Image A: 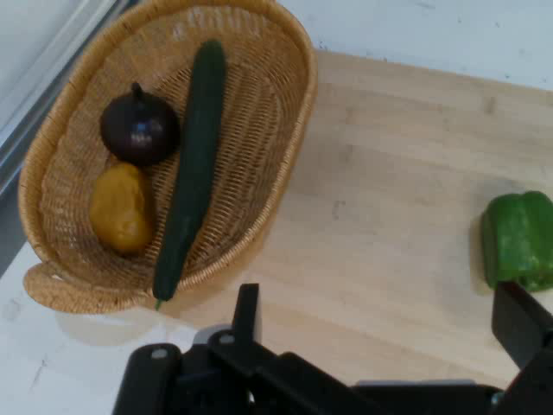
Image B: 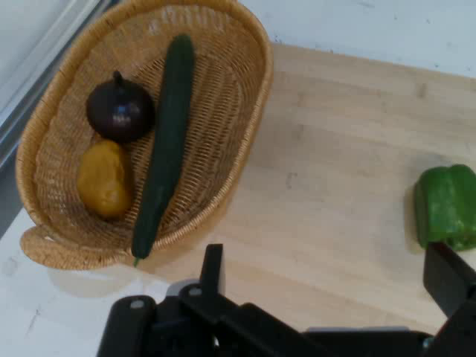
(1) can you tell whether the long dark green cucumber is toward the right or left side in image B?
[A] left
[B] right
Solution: A
